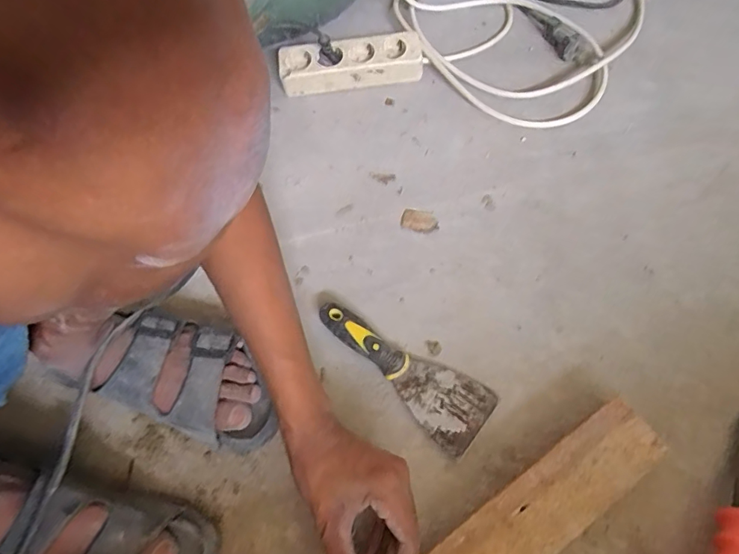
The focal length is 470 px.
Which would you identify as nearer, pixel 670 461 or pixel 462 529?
pixel 462 529

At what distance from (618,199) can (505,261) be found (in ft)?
0.55

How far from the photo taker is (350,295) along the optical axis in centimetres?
52.5

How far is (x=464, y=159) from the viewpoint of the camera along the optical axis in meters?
0.60

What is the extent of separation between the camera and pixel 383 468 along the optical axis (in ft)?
1.15

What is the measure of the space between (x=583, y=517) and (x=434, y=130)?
47.9cm

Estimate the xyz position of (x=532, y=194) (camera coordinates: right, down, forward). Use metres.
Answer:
(0.201, -0.101, 0.564)

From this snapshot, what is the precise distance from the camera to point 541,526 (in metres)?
0.36

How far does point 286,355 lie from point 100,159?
11.49 inches

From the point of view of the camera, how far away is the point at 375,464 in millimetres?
353

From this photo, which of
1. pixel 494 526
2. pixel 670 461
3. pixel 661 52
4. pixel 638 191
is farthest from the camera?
pixel 661 52

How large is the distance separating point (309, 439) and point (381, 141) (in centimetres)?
42.5

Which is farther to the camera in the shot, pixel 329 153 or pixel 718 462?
pixel 329 153

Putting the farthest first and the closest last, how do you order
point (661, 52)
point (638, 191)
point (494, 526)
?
point (661, 52), point (638, 191), point (494, 526)

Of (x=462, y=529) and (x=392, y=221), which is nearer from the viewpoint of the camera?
(x=462, y=529)

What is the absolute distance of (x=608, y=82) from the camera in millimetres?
609

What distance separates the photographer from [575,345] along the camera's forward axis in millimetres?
470

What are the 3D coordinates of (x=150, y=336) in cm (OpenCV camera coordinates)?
(-20.1, 5.5, 44.8)

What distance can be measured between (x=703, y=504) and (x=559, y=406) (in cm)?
13.9

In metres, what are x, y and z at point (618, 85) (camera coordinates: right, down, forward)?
(0.341, -0.262, 0.619)

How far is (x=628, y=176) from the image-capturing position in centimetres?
56.3

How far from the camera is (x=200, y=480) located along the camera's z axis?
1.464 ft

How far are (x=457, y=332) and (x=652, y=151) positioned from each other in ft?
1.17
